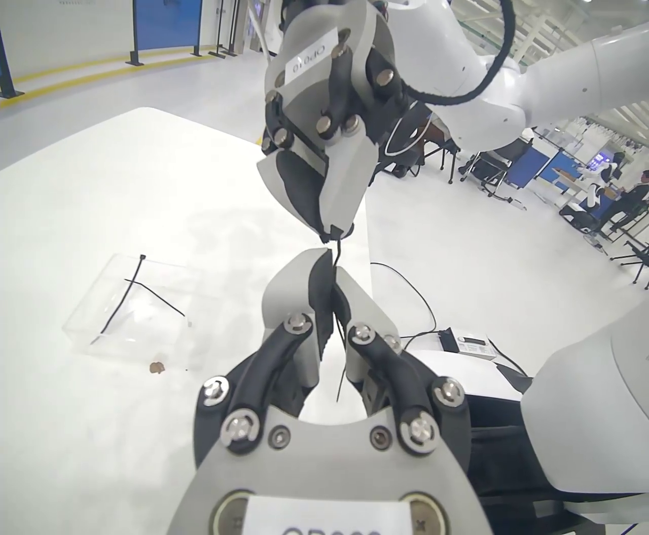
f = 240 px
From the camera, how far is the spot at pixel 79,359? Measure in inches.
Its depth is about 8.1 in.

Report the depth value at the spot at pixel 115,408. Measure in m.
It's 0.193 m away.

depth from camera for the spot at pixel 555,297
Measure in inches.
Around 79.3 in.

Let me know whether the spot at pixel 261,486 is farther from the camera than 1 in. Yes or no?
yes

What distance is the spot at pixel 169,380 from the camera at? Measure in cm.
I'd estimate 22.1 cm.

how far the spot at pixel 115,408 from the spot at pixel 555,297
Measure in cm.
About 283.1 cm apart.

